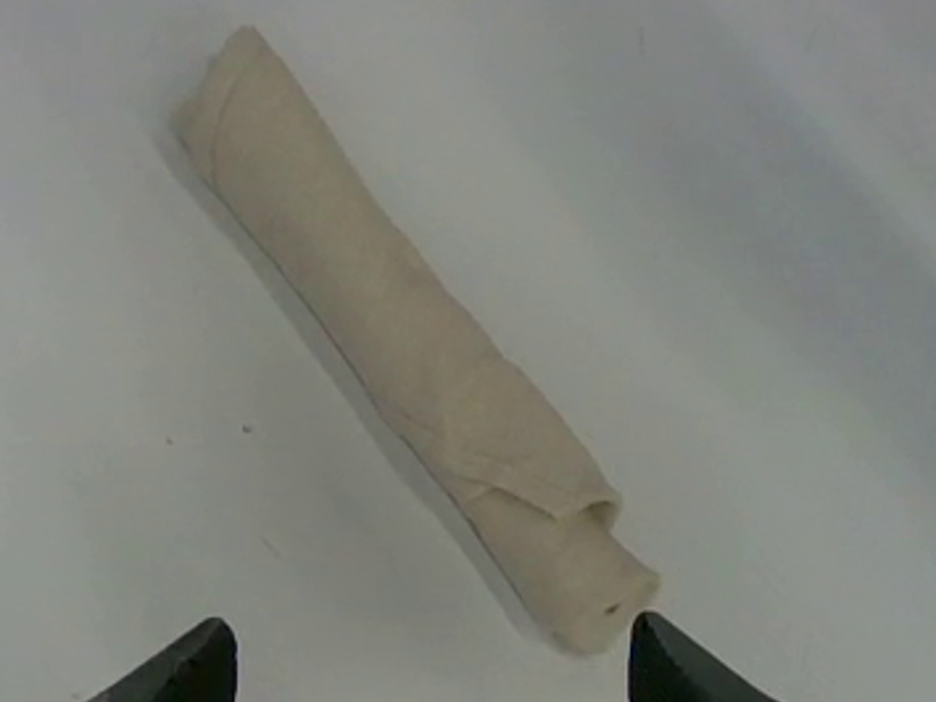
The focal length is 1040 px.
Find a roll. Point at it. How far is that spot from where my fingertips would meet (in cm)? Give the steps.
Where the fingertips would meet: pixel (422, 630), depth ~ 14.9 cm
Roll: pixel (504, 455), depth ~ 38.1 cm
Ahead = object depth - fingertip depth = 38.1 - 14.9 = 23.2 cm
Right of the fingertips ~ 2.8 cm
Down from the fingertips ~ -3.5 cm
Straight-line distance = sqrt(ahead**2 + right**2 + down**2) = sqrt(23.2**2 + 2.8**2 + (-3.5)**2) = 23.6 cm
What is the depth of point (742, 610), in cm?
42.4
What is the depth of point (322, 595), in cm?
38.4
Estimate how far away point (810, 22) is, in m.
0.536
